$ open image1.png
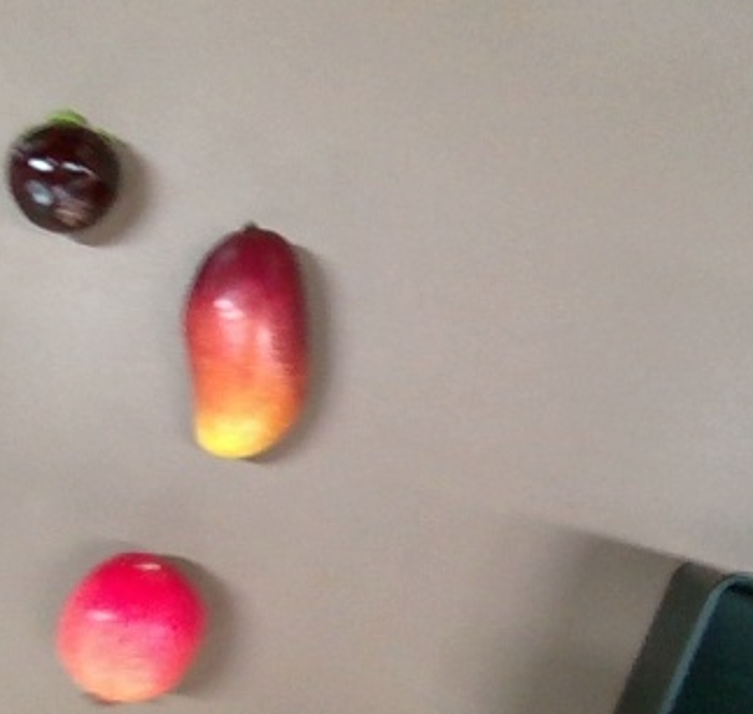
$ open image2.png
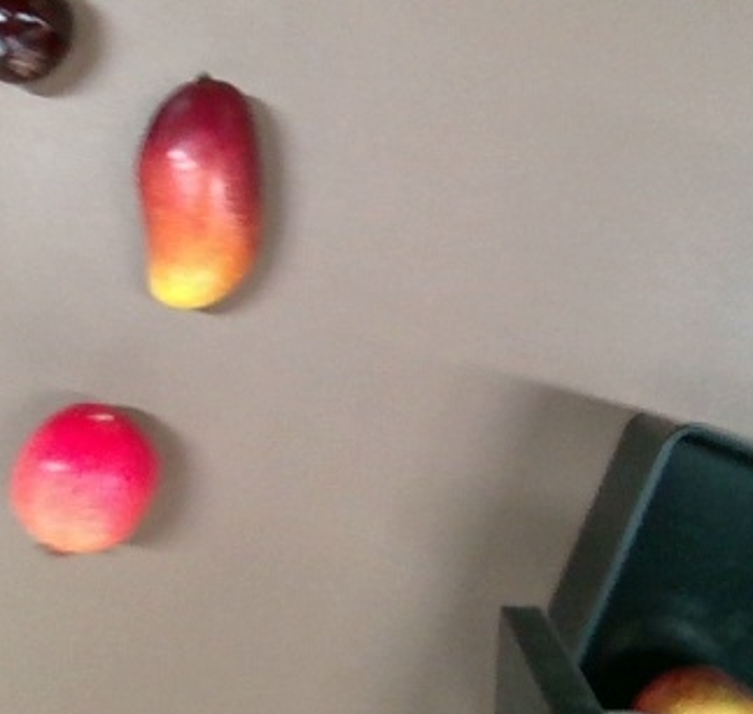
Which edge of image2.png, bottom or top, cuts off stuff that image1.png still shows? Top
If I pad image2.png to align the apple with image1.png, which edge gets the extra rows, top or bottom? Top
